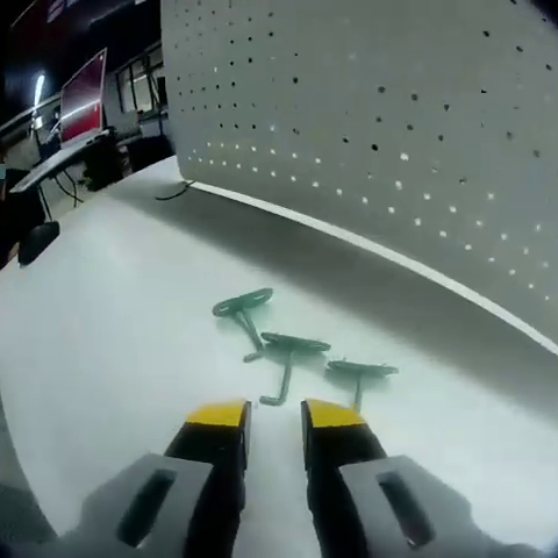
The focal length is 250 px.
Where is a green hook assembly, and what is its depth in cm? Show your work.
Location: (233, 308)
Endpoints: (240, 295), (259, 357)
Apparent size = √((259 - 240)² + (357 - 295)²) = 65 px
True size ≈ 4.6 cm
Distance = focal length · true size / apparent size = 250 · 4.6 / 65 = 17.7 cm
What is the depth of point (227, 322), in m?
0.177
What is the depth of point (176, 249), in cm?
24.0
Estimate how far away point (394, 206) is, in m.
0.186
